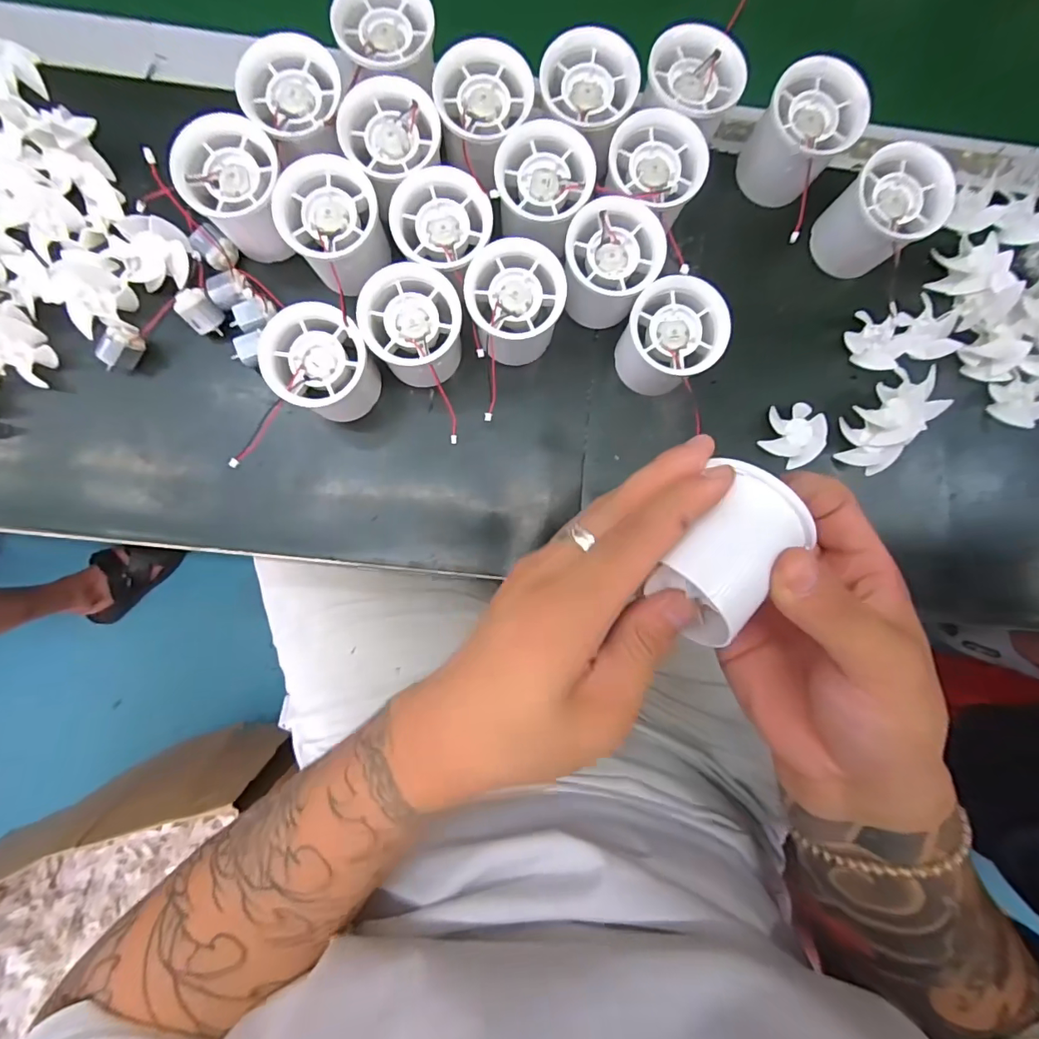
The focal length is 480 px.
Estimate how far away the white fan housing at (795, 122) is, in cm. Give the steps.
Opposite edges: (857, 70), (739, 189)
Real size ≈ 10.5 cm
Size in the image = √((857 - 739)² + (189 - 70)²) = 168 px
Depth = focal length × real size / size in the image = 480 × 10.5 / 168 = 30.0 cm
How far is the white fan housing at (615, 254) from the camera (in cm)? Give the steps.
Opposite edges: (610, 195), (610, 328)
Real size ≈ 8.2 cm
Size in the image = 328 - 195 = 133 px
Depth = focal length × real size / size in the image = 480 × 8.2 / 133 = 29.6 cm
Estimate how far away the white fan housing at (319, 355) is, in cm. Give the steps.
Opposite edges: (258, 368), (379, 369)
Real size ≈ 7.2 cm
Size in the image = √((379 - 258)² + (369 - 368)²) = 121 px
Depth = focal length × real size / size in the image = 480 × 7.2 / 121 = 28.6 cm
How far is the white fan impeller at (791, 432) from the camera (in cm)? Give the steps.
Opposite edges: (757, 443), (826, 443)
Real size ≈ 4.6 cm
Size in the image = 826 - 757 = 69 px
Depth = focal length × real size / size in the image = 480 × 4.6 / 69 = 32.0 cm
